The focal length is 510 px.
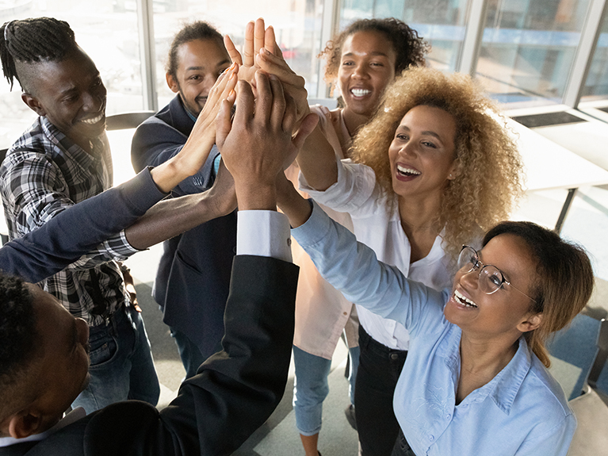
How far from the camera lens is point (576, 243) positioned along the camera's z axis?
145cm

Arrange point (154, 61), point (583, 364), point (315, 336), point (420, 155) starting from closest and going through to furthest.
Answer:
1. point (420, 155)
2. point (315, 336)
3. point (583, 364)
4. point (154, 61)

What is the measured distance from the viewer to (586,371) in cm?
317

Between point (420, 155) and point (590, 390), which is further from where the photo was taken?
point (590, 390)

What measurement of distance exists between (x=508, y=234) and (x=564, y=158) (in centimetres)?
271

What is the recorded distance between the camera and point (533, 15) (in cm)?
728

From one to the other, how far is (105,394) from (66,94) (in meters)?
0.93

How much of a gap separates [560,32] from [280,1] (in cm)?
419

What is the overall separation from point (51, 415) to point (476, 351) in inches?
42.7

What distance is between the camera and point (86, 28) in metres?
4.72

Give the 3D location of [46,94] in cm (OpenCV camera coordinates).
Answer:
(-75, -39, 141)

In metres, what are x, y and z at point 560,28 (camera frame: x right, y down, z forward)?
(3.55, -2.78, 7.45)

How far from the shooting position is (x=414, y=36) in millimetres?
2441

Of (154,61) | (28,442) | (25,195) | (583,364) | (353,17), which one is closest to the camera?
(28,442)

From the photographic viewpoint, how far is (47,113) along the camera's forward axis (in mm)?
1445

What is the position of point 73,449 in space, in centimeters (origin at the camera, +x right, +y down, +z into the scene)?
(-36, 35, 77)

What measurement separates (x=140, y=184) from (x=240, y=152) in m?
0.29

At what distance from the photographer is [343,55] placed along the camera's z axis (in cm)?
227

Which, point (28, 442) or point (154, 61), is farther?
point (154, 61)

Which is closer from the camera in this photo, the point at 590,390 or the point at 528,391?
the point at 528,391

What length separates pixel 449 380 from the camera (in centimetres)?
142

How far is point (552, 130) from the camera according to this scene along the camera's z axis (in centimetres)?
697

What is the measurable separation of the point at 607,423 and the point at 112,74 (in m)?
4.89
